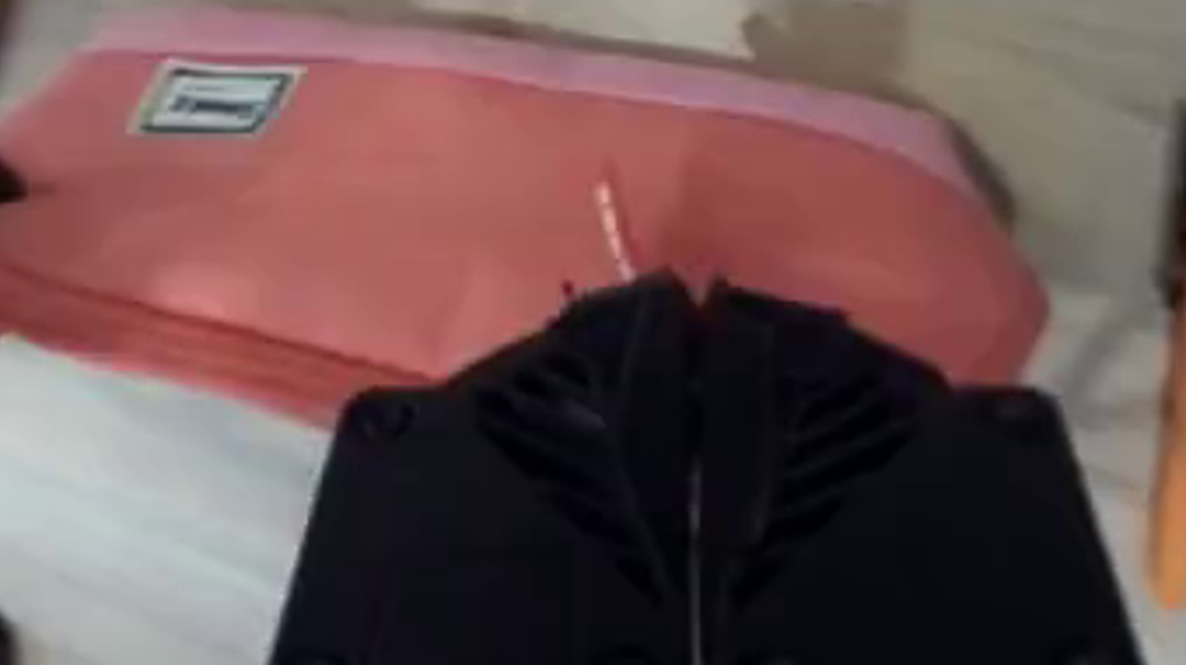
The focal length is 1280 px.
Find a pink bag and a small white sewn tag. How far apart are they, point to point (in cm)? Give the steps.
Pink bag: pixel (334, 194), depth ~ 24.7 cm
Small white sewn tag: pixel (208, 99), depth ~ 27.4 cm
Difference across the image ~ 4.0 cm
Depth difference = 27.4 - 24.7 = 2.7 cm
Distance = sqrt(difference across the image**2 + depth difference**2) = sqrt(4.0**2 + 2.7**2) = 4.8 cm
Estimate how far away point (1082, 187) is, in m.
0.27
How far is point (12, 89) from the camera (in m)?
0.34
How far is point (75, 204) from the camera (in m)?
0.25
